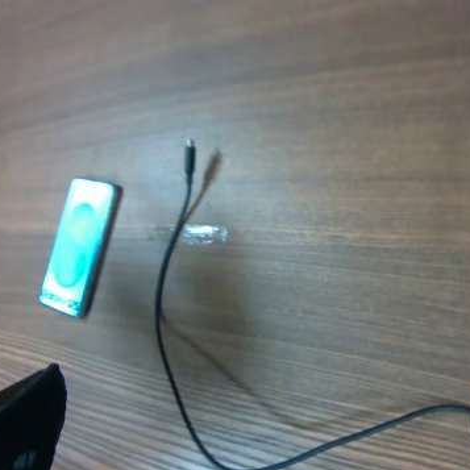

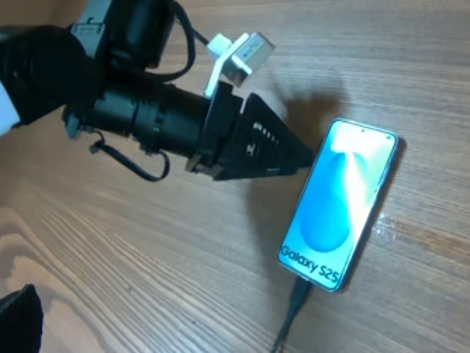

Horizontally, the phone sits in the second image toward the right.
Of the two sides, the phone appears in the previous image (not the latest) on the left.
